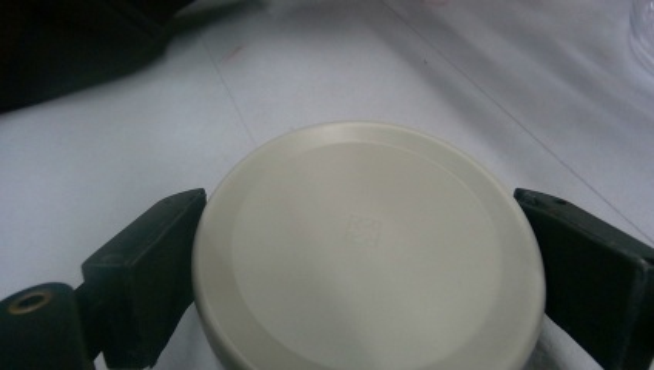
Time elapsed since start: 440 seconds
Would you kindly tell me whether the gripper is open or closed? The gripper is open, with its jaws apart on either side of an object.
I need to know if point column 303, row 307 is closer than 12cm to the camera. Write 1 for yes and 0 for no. 1
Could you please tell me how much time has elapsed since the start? 440 seconds have elapsed since the start.
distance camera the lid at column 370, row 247 approx. 7.2cm
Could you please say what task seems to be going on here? Gripping a round, pale lid-like object
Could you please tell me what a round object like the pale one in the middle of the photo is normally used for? It looks like a lid, which is normally used to cover a container.
